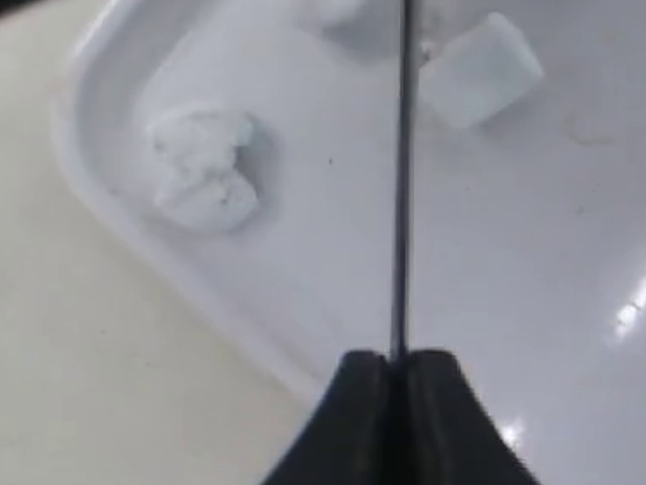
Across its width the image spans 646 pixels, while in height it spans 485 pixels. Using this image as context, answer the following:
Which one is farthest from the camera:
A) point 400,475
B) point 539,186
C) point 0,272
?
point 0,272

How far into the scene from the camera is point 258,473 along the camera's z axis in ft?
0.770

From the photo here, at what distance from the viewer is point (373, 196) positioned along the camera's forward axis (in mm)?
208

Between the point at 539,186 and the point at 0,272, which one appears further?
the point at 0,272

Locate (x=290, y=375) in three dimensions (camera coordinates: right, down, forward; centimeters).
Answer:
(-0.8, 3.3, 22.0)

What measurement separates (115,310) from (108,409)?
28 mm

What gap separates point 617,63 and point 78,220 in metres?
0.142

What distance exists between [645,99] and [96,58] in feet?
0.426

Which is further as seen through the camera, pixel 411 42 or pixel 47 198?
pixel 47 198

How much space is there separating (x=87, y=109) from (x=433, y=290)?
0.096m

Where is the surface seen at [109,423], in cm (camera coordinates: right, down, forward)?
(-5.7, 4.9, 24.3)

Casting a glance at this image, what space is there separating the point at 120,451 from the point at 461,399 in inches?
6.47

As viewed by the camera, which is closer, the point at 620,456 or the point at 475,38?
the point at 475,38

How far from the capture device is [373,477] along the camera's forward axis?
0.281 feet

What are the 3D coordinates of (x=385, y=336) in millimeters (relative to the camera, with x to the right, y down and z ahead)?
(16, 24, 216)

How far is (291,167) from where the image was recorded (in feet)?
0.694

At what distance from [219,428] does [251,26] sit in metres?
0.106

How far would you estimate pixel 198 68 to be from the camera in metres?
0.211

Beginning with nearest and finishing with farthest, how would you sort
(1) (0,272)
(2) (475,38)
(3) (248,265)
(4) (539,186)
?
(2) (475,38)
(4) (539,186)
(3) (248,265)
(1) (0,272)

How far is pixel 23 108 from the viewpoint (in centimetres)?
22.8

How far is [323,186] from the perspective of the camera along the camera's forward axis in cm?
21.1

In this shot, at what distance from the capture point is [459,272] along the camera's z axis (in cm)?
20.7

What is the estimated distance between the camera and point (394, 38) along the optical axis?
7.81 inches
